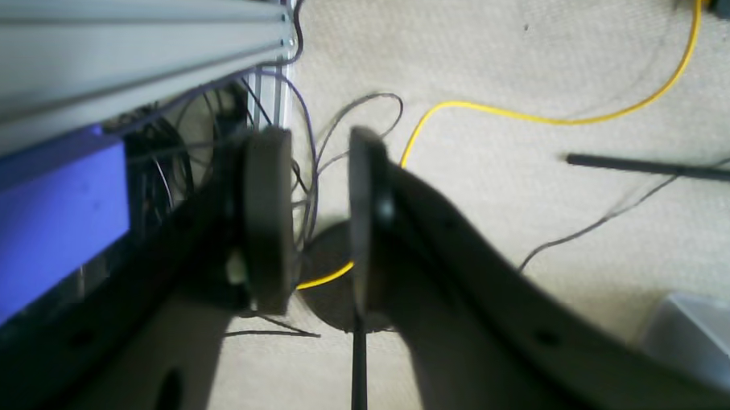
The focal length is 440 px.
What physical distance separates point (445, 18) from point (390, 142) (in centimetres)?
19.8

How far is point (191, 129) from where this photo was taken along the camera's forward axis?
0.686 meters

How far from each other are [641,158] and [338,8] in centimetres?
51.6

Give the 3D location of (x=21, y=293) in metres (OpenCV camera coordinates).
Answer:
(-0.106, 0.027, 0.126)

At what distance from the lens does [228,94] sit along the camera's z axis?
66.4 cm

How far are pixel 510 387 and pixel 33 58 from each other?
16.9 centimetres

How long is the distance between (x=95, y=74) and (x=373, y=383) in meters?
0.850

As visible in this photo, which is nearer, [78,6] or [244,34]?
[78,6]

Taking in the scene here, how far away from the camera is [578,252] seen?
789 millimetres

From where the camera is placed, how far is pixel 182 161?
698 millimetres

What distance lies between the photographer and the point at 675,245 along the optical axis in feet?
2.575

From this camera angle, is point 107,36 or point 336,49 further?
point 336,49

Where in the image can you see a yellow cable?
(553, 122)

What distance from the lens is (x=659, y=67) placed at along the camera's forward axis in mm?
668

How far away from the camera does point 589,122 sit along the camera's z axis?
699mm

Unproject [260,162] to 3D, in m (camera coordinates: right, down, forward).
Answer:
(-0.022, -0.009, 0.090)

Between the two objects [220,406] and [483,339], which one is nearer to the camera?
[483,339]

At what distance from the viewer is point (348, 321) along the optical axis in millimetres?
803
